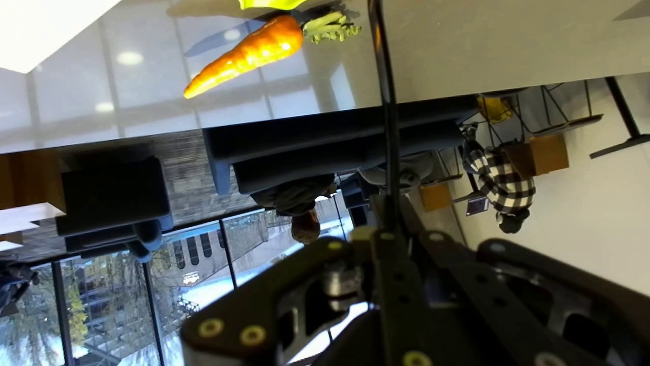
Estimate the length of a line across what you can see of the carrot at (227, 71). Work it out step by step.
Physical span: about 13.9 cm
Endpoints: (188, 98), (299, 25)
Apparent span = sqrt((299 - 188)^2 + (98 - 25)^2) = 133 px
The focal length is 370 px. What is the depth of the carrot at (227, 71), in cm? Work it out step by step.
Depth = focal length * physical span / apparent span = 370 * 13.9 / 133 = 38.7 cm
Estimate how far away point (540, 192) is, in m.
3.895
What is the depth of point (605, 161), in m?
3.291
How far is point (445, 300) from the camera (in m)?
0.108
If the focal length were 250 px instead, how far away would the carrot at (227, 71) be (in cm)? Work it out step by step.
Depth = focal length * physical span / apparent span = 250 * 13.9 / 133 = 26.1 cm
